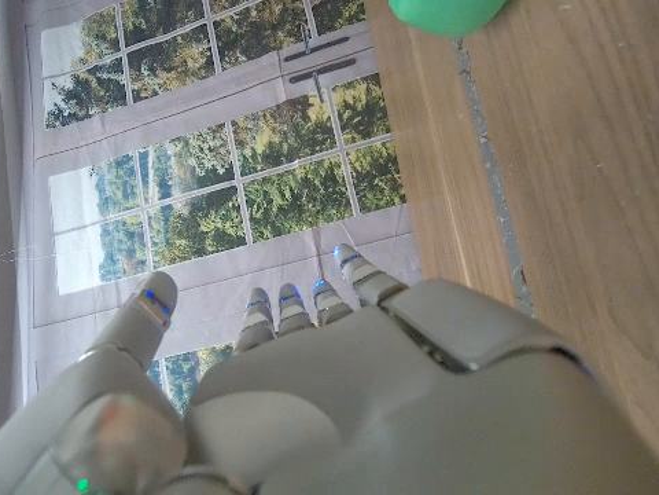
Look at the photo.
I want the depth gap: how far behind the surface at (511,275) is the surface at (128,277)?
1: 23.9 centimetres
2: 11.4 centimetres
1
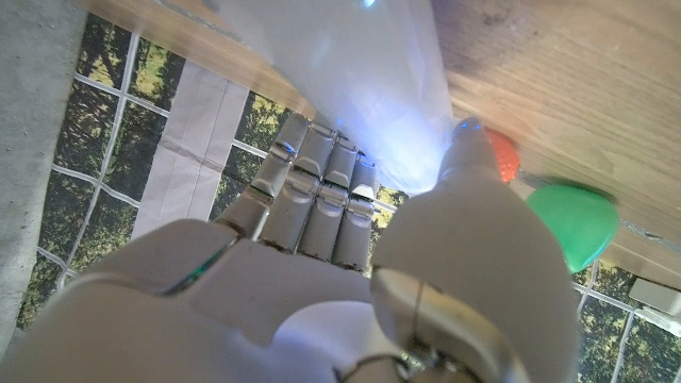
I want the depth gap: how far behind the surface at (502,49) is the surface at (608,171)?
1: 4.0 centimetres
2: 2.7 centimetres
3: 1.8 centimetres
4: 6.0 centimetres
4
